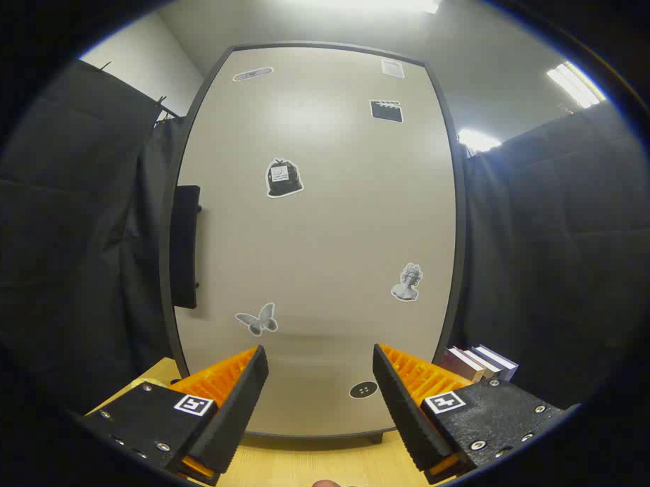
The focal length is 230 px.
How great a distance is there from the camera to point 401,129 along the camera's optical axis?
0.331 metres

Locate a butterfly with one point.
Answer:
(259, 322)

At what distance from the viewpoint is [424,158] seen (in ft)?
1.090

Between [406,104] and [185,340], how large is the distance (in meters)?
0.633

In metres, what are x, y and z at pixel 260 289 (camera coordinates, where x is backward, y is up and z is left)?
(-0.320, -0.076, 0.094)

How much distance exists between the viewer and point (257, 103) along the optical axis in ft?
1.044

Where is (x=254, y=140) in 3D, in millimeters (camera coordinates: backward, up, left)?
(-317, 186, 109)

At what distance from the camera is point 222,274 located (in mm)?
318

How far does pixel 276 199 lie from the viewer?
1.047 ft

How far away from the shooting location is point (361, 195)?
0.325 meters

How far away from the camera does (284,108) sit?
321 millimetres

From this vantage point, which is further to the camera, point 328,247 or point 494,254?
point 494,254

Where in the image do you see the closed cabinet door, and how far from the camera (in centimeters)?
(317, 235), 32.2 centimeters

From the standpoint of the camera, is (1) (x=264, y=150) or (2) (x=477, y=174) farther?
(2) (x=477, y=174)

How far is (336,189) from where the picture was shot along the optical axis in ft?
1.059

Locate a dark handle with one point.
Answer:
[185, 245]

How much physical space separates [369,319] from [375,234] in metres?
0.145

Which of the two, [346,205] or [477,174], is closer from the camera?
[346,205]

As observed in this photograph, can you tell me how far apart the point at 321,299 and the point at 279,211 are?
15.6cm

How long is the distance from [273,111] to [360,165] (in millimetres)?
182

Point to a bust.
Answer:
(408, 282)
